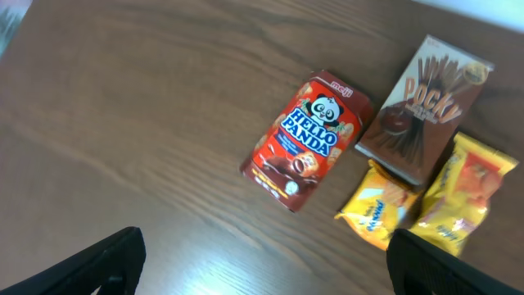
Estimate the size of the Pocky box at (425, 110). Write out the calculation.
Actual span: about 15.0 cm
Edges: (388, 168), (463, 52)
Span in the image = sqrt((463 - 388)^2 + (168 - 52)^2) = 138 px
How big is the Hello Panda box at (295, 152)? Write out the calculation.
Actual span: about 13.8 cm
Edges: (267, 190), (348, 86)
Span in the image = sqrt((348 - 267)^2 + (190 - 86)^2) = 132 px
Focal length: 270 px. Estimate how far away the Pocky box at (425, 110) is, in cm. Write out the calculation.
Depth = focal length * actual span / span in the image = 270 * 15.0 / 138 = 29.3 cm
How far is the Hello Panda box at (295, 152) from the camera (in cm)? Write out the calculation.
Depth = focal length * actual span / span in the image = 270 * 13.8 / 132 = 28.2 cm
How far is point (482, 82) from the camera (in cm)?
27.6
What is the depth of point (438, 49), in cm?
28.7
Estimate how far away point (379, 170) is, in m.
0.28
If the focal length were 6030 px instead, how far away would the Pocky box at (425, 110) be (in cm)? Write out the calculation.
Depth = focal length * actual span / span in the image = 6030 * 15.0 / 138 = 655.4 cm
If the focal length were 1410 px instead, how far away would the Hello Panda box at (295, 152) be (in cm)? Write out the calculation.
Depth = focal length * actual span / span in the image = 1410 * 13.8 / 132 = 147.4 cm
